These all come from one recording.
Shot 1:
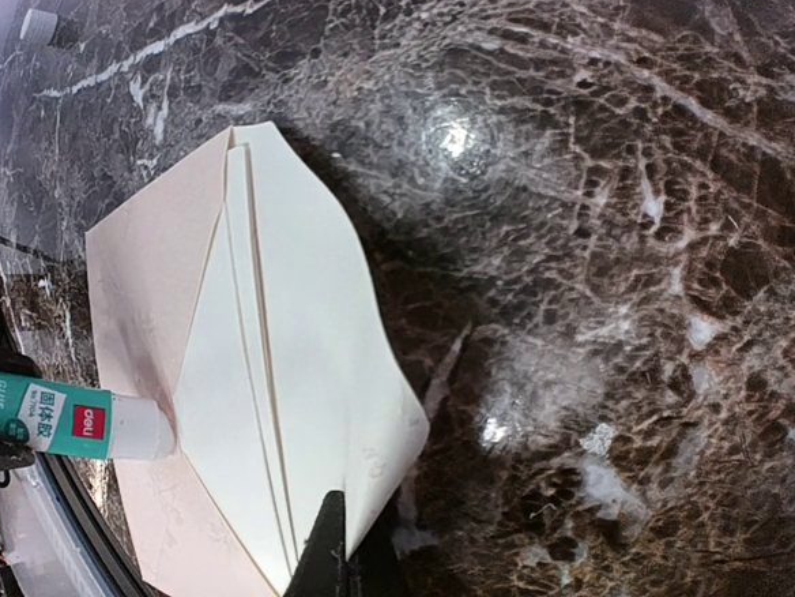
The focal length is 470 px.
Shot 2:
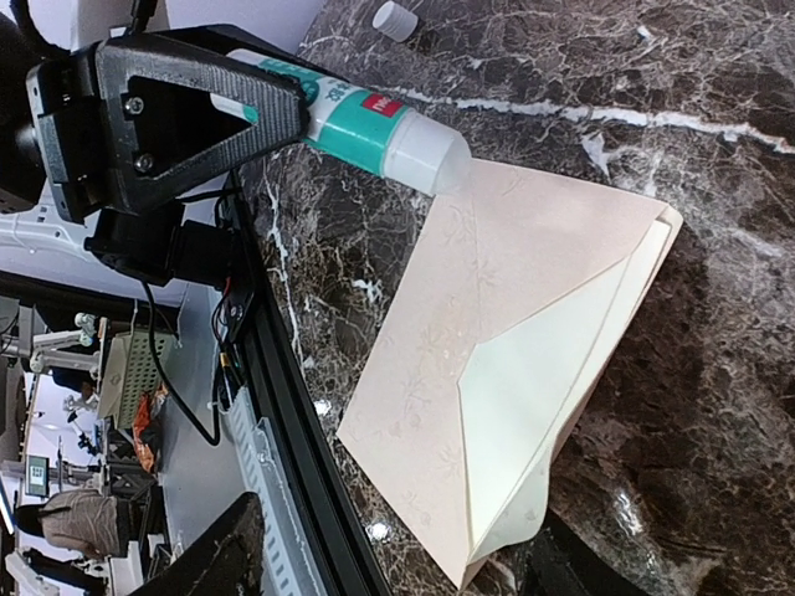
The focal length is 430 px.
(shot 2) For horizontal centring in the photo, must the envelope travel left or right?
left
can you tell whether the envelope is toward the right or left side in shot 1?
left
